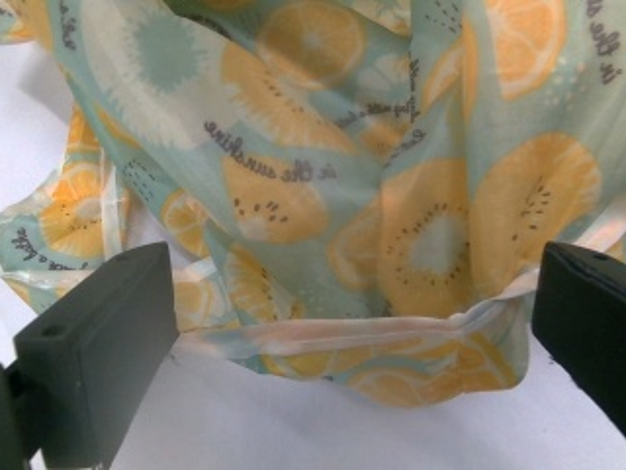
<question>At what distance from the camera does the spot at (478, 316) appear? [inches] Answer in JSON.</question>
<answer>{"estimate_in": 4.0}</answer>
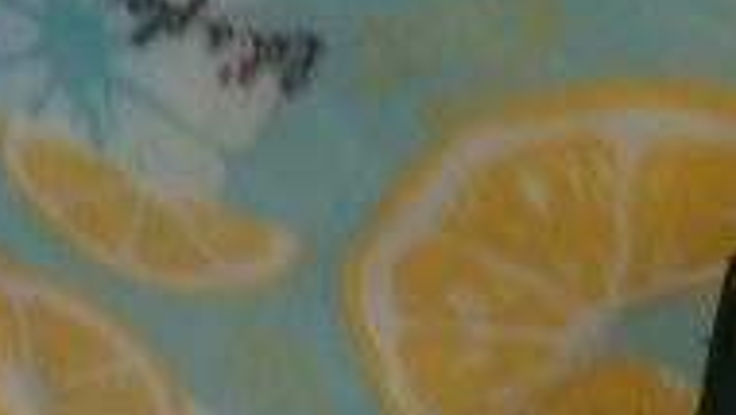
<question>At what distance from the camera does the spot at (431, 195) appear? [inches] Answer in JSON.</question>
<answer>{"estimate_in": 3.7}</answer>
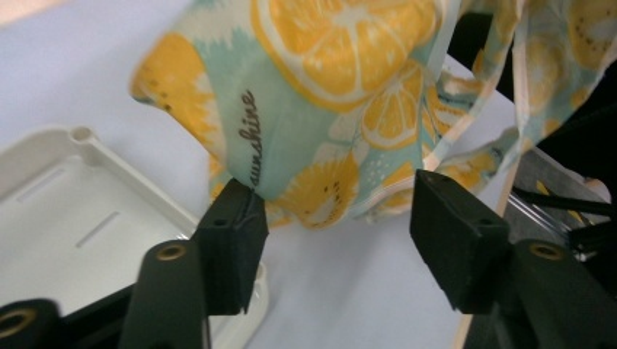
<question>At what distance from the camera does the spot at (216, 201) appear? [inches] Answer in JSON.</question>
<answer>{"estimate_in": 3.3}</answer>
